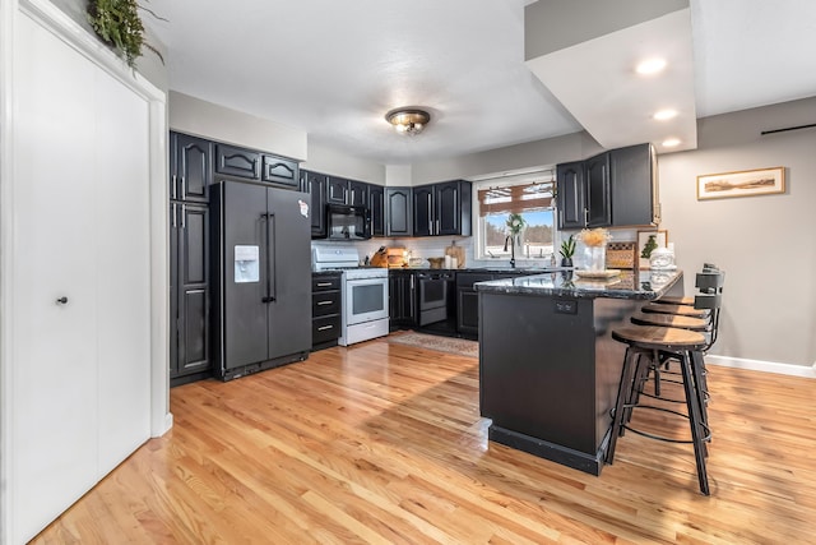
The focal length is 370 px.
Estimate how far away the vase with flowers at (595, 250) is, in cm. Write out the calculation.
Endpoints: (594, 228), (594, 272)
Actual size: about 28.9 cm
Size in the image = 272 - 228 = 44 px
Depth = focal length * actual size / size in the image = 370 * 28.9 / 44 = 243.0 cm
